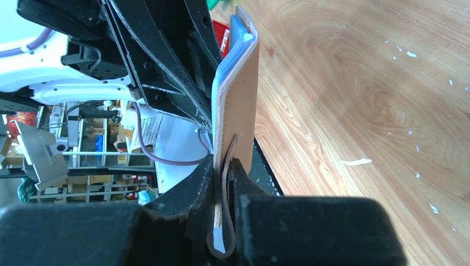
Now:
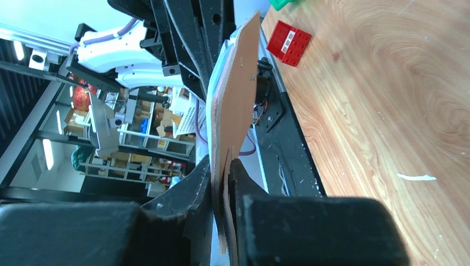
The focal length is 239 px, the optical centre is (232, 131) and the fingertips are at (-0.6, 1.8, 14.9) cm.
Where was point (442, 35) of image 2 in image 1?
[357, 23]
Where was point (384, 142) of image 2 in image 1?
[324, 131]
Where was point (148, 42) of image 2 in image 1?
[72, 58]
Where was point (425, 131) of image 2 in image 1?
[356, 116]
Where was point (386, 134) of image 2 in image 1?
[325, 123]
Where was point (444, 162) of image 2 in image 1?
[376, 144]
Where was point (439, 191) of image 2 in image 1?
[376, 172]
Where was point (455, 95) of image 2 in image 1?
[375, 78]
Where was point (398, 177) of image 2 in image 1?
[340, 164]
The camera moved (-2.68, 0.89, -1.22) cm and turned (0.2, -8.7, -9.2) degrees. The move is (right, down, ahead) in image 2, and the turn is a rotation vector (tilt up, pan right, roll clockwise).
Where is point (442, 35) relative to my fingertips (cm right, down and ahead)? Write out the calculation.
Match in image 1: (357, 23)
Lens distortion: small
Without the rotation = (357, 23) rotated by (-0.2, 8.7, 9.2) degrees = (425, 39)
Parallax in x = 425 − 442 = -17 px
Pixels from centre = 425 − 232 = 193 px
Depth = (focal length × move right − pixels from centre × move ahead) ÷ parallax = (239 × (-2.68) − 193 × (-1.22)) ÷ (-17) = (-640.52 − (-235.46)) ÷ (-17) = -405.06 ÷ (-17) = 23.8 cm
Right of the camera ≈ 21.2 cm
Down from the camera ≈ -9.8 cm
From the fingertips = (right, down, depth) − fingertips = (21.2, -9.8, 23.8) − (-0.6, 1.8, 14.9) = (21.8, -11.6, 8.9) cm
Is that point where the fingertips would close? no
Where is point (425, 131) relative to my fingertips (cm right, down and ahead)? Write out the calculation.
Match in image 1: (356, 116)
Lens distortion: small, but the shift is too small to rely on once the turn is undone
Depth by eye ≈ 22.8 cm
Right of the camera ≈ 18.7 cm
Down from the camera ≈ -0.1 cm
From the fingertips = (right, down, depth) − fingertips = (18.7, -0.1, 22.8) − (-0.6, 1.8, 14.9) = (19.3, -1.9, 7.9) cm
Is that point where the fingertips would close? no
